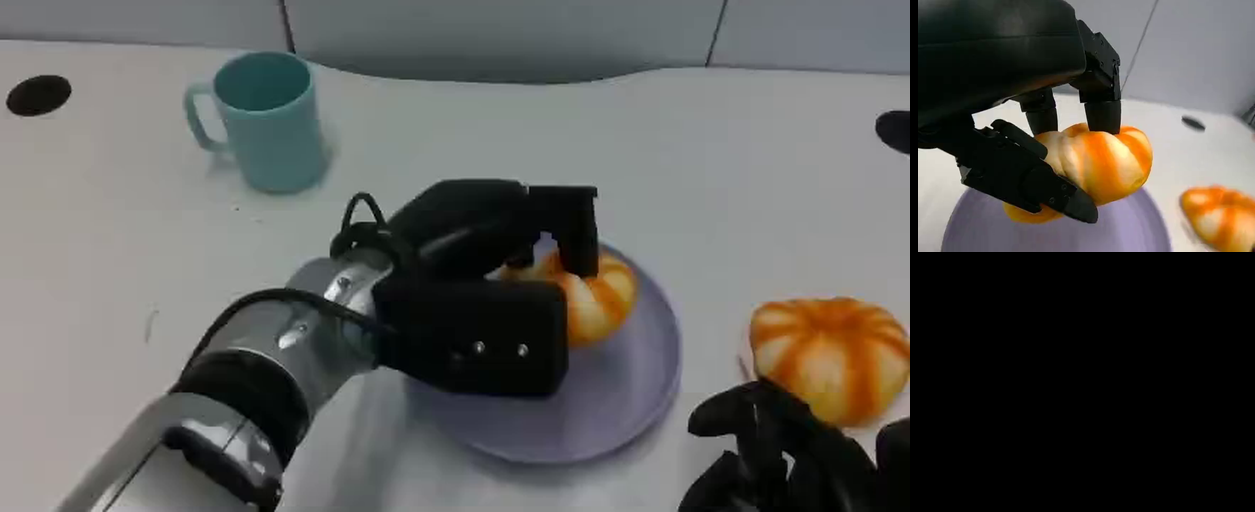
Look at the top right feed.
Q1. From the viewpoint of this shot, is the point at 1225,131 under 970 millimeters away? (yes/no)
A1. Yes.

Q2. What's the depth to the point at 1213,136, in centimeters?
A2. 39.5 centimeters.

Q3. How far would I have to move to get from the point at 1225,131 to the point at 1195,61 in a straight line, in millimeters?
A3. 158 millimeters.

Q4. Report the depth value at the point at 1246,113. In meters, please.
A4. 0.502 meters.

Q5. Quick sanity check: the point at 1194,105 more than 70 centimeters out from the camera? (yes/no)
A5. No.

